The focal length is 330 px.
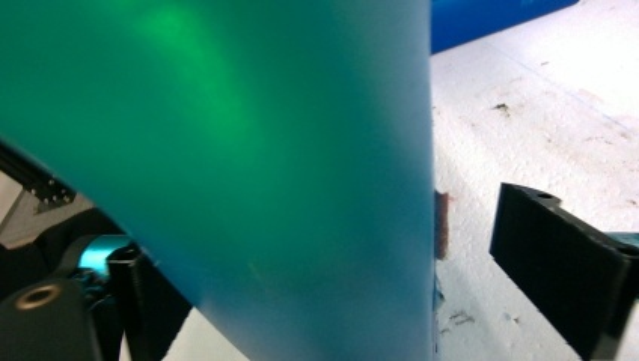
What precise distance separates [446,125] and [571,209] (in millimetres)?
87

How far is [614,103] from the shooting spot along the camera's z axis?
0.195 meters

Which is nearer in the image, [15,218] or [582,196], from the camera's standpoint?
[582,196]

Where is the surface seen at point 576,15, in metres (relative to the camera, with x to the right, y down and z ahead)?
(0.208, -0.133, 0.263)

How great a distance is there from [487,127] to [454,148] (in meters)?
0.028

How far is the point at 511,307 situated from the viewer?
0.137 m

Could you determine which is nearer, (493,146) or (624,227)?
(624,227)

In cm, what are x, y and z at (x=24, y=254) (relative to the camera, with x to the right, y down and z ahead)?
(-25.1, 6.4, 27.7)

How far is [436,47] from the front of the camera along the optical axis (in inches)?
10.69

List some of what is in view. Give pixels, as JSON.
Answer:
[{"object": "bottle", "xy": [249, 151]}]

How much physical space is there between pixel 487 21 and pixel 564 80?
8.4 cm

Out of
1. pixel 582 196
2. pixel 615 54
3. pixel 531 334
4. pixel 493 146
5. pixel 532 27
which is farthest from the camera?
pixel 532 27

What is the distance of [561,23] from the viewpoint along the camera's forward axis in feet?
0.859

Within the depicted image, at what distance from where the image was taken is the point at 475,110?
22.0 centimetres

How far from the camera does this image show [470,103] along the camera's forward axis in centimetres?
22.6

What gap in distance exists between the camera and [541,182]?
172 millimetres

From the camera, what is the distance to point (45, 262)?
0.266 metres

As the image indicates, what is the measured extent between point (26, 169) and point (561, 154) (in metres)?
1.616
